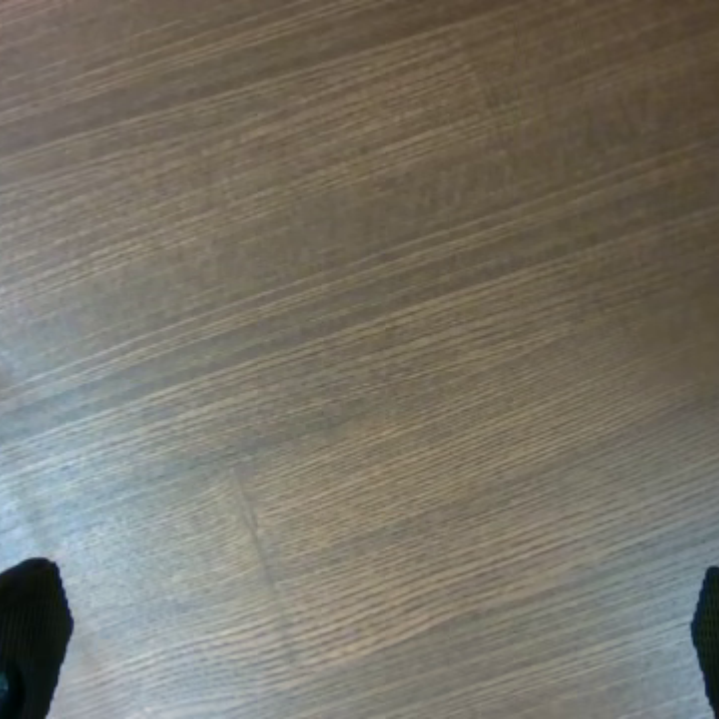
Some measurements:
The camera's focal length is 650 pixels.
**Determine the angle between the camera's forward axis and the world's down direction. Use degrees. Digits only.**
3

